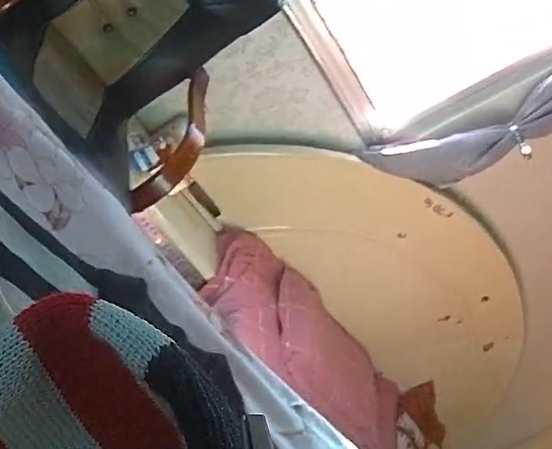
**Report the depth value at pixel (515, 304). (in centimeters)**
234.3 centimeters.

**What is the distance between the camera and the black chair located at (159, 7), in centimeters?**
142.3 centimeters.

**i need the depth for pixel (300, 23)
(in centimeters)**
167.1 centimeters.

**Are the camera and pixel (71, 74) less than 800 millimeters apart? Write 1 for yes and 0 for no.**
0

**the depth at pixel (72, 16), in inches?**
53.6 inches.

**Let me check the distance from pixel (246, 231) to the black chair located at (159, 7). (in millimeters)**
745 millimeters.

